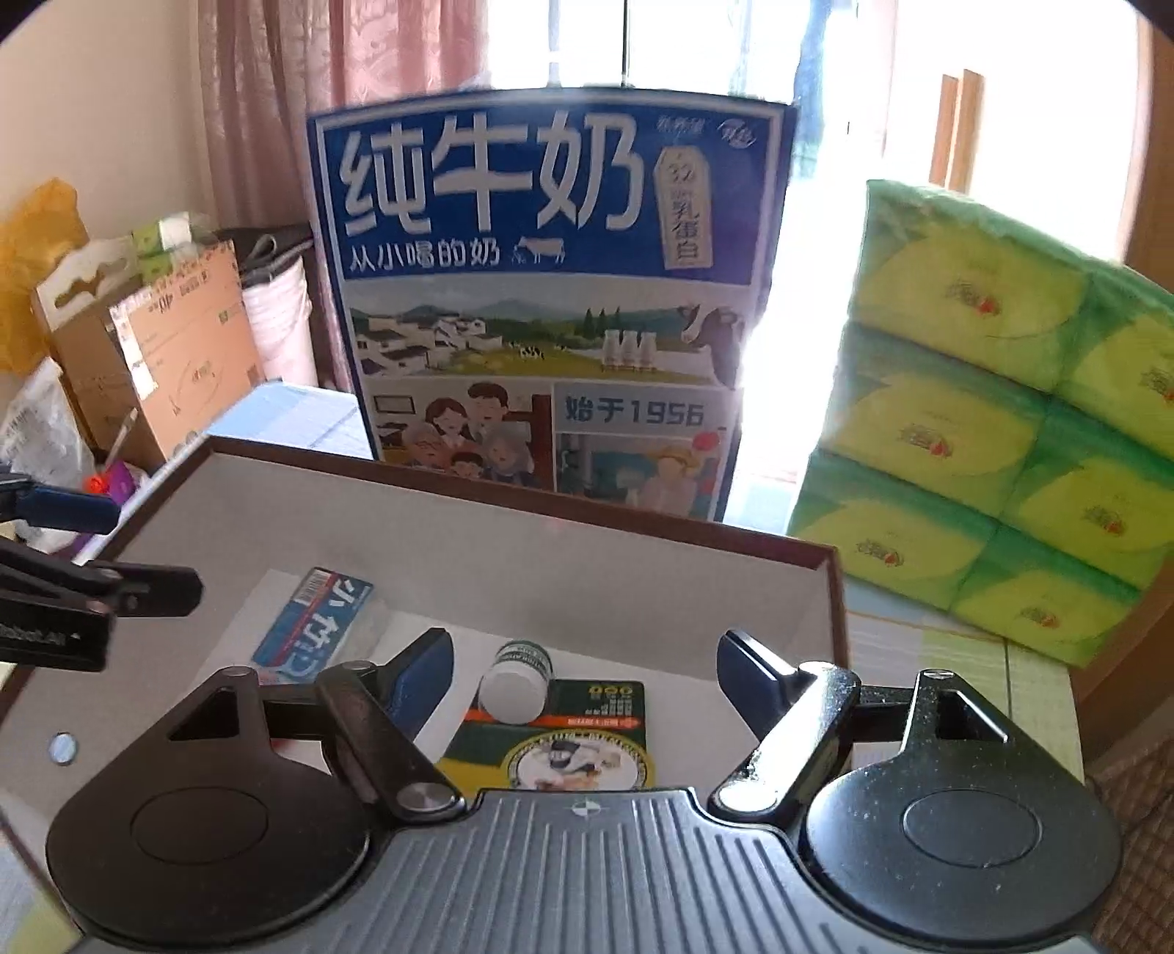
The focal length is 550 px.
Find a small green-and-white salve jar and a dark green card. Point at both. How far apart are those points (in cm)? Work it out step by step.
Small green-and-white salve jar: at (518, 676), depth ≈ 24.8 cm
Dark green card: at (580, 742), depth ≈ 23.5 cm
Gap in the image plane ≈ 4.1 cm
Depth gap = 24.8 - 23.5 = 1.3 cm
Total distance = √(gap in the image plane² + depth gap²) = √(4.1² + 1.3²) = 4.3 cm
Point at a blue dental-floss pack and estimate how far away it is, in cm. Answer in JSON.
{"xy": [316, 624], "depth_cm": 27.9}
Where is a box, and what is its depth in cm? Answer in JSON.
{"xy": [514, 507], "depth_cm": 24.0}
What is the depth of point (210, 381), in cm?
98.9
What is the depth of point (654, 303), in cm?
24.9
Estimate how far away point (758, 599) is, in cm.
23.4
